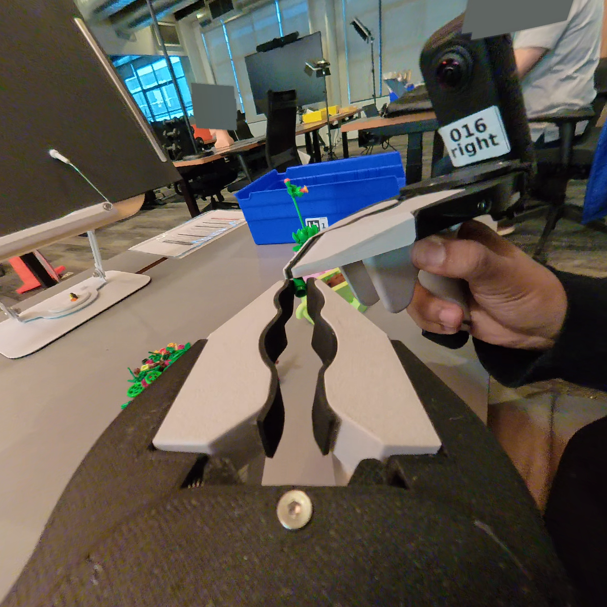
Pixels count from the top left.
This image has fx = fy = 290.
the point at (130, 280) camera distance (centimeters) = 53.4
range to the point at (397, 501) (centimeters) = 5.1
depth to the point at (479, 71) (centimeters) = 17.0
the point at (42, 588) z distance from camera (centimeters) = 4.3
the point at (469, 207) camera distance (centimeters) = 14.6
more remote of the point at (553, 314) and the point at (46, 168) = point at (46, 168)
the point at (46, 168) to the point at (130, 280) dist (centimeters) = 20.3
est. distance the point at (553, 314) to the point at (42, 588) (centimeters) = 26.0
